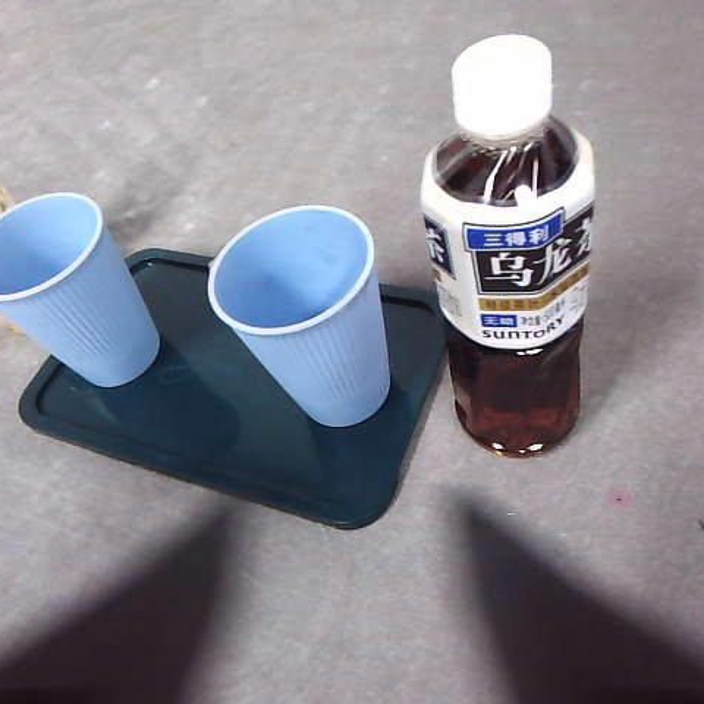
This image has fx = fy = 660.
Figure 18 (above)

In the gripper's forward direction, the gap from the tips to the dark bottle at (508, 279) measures 13.0 cm.
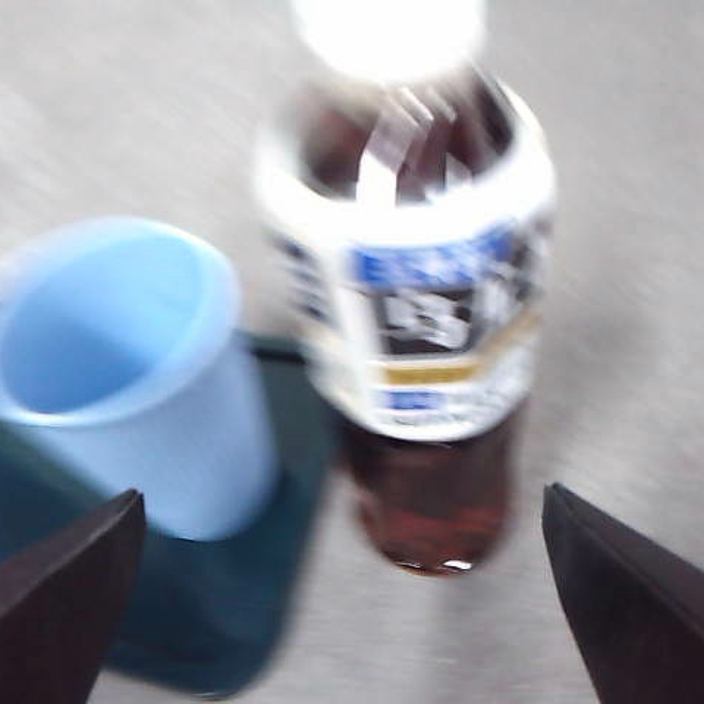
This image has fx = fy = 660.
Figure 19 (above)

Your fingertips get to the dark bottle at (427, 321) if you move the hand 1.7 cm right, 2.6 cm up and 3.2 cm forward.
